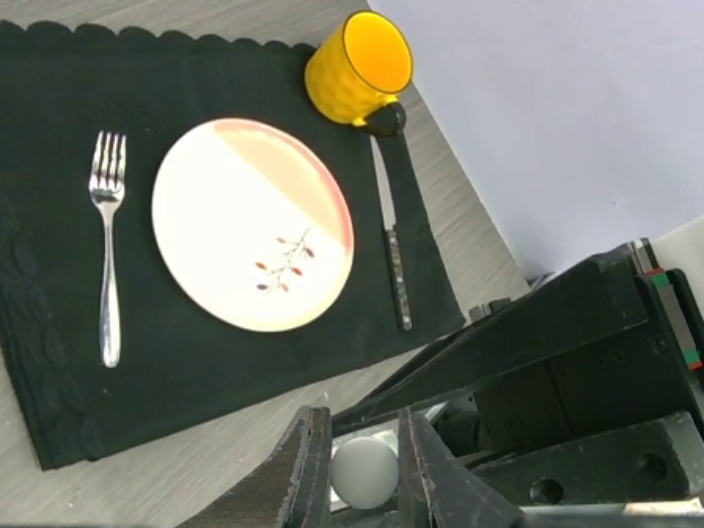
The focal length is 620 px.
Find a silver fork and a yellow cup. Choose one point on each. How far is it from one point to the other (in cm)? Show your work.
Silver fork: at (106, 187), depth ≈ 51.9 cm
Yellow cup: at (357, 71), depth ≈ 60.6 cm
Offset across the image ≈ 25.0 cm
Depth offset = 60.6 - 51.9 = 8.7 cm
Distance = √(offset across the image² + depth offset²) = √(25.0² + 8.7²) = 26.5 cm
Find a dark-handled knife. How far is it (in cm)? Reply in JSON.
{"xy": [374, 148], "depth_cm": 70.5}
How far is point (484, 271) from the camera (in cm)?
79.5
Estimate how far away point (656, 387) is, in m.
0.173
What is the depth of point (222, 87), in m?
0.602
